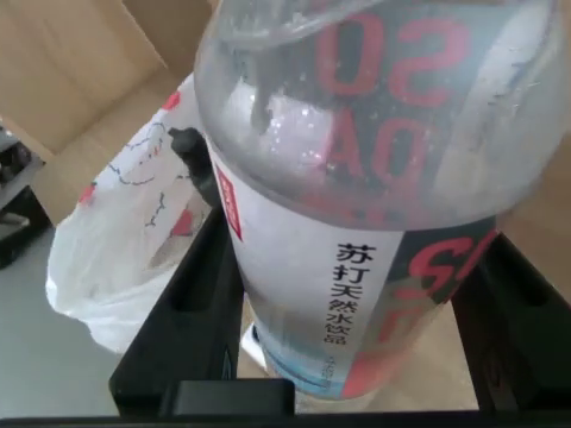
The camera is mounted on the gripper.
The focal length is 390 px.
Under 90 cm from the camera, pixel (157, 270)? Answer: yes
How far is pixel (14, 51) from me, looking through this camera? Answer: 63.1 cm
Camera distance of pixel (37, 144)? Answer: 71.9 cm
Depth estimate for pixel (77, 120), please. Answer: 73.2 cm
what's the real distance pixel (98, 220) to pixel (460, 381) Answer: 37.3 cm
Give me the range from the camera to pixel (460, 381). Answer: 29.0 cm
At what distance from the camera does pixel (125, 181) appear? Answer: 42.9 cm
